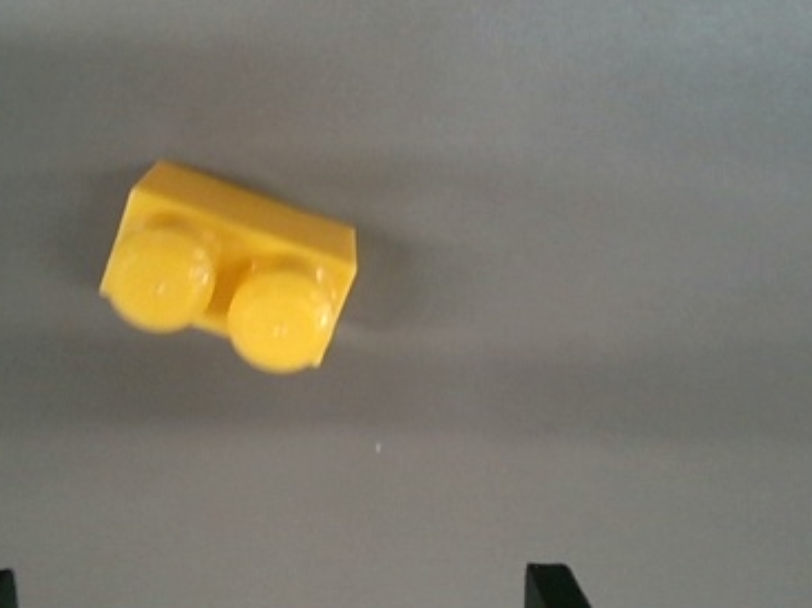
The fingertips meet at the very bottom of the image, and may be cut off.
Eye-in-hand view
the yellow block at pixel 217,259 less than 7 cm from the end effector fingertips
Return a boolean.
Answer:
False
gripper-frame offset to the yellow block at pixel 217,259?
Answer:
1.8 cm to the left, then 5.7 cm up, then 6.1 cm forward
